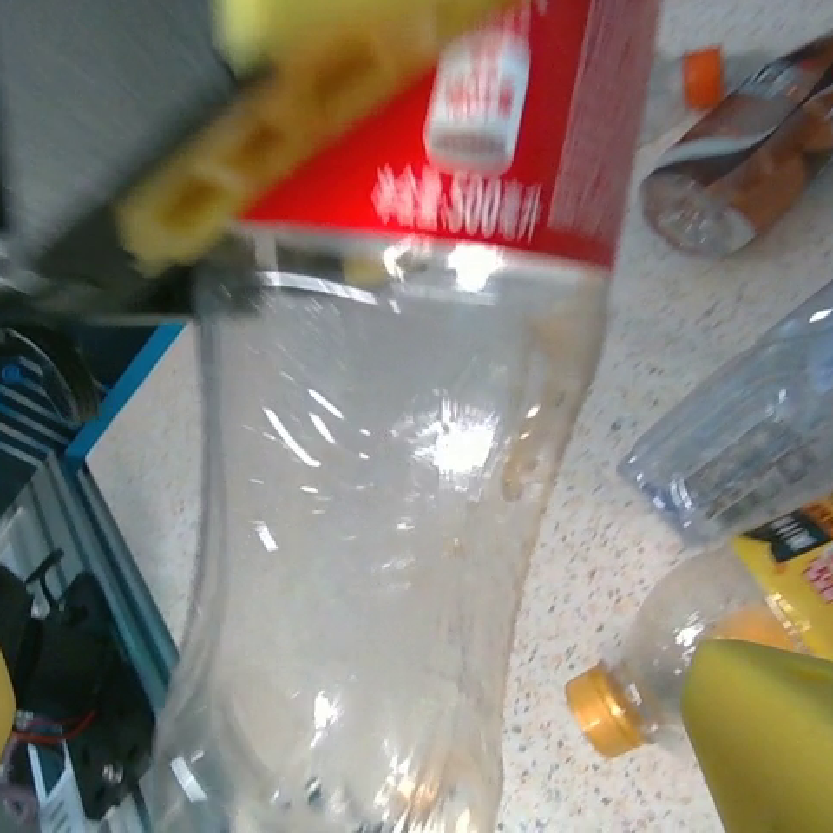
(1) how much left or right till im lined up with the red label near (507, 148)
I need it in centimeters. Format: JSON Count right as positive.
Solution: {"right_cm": 1.8}
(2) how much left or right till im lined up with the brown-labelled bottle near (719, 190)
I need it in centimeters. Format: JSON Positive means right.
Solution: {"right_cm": 17.0}
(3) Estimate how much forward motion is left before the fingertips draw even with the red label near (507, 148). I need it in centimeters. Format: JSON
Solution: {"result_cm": 1.5}
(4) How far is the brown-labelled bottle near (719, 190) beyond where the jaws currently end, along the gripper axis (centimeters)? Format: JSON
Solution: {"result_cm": 24.9}
